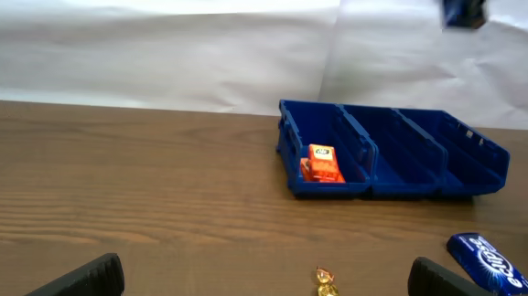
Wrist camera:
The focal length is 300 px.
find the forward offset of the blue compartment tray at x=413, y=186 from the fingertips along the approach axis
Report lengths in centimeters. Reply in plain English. Projected onto the approach axis, the distance from the fingertips to the blue compartment tray at x=413, y=186 comes to 28.0 centimeters.
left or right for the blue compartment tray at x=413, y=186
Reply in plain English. For alignment with the blue compartment tray at x=413, y=186, the direction of travel is right.
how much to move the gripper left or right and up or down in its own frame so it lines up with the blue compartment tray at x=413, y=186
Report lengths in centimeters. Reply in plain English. In gripper coordinates, pointing the fingers straight at the blue compartment tray at x=413, y=186 calls for a shift of 18.6 centimeters to the right and 12.7 centimeters down.
